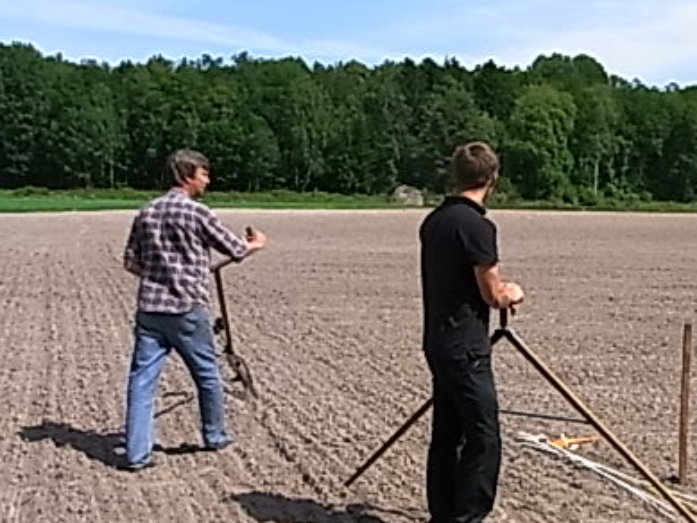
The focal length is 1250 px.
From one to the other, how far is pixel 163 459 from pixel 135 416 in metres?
0.44

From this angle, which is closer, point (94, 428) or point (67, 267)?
point (94, 428)

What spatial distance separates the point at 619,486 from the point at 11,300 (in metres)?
13.1

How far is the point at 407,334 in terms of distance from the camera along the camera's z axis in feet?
50.7

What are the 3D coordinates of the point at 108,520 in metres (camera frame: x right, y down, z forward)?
(-1.36, 1.47, 7.19)

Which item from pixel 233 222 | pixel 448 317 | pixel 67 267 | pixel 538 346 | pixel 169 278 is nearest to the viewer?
pixel 448 317

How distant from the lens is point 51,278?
23073 millimetres

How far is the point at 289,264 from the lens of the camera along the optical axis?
27722mm

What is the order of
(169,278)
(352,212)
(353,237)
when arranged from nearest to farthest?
(169,278)
(353,237)
(352,212)

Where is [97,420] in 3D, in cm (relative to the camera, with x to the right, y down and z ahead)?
(-197, 125, 996)

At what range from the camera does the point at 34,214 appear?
204ft

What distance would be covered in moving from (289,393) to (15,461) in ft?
10.3

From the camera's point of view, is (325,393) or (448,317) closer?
(448,317)

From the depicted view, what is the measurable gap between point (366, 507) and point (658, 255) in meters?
27.1

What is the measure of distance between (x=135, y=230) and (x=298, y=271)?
56.3 ft

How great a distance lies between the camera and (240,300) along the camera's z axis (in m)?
19.5

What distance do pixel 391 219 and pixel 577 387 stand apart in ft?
162

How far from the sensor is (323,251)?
108 ft

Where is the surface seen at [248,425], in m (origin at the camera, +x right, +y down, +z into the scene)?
(-0.78, 1.28, 9.81)

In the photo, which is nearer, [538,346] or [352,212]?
[538,346]

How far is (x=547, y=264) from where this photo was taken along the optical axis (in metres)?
29.0

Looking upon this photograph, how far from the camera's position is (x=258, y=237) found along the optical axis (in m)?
8.69

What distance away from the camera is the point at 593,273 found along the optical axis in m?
26.3
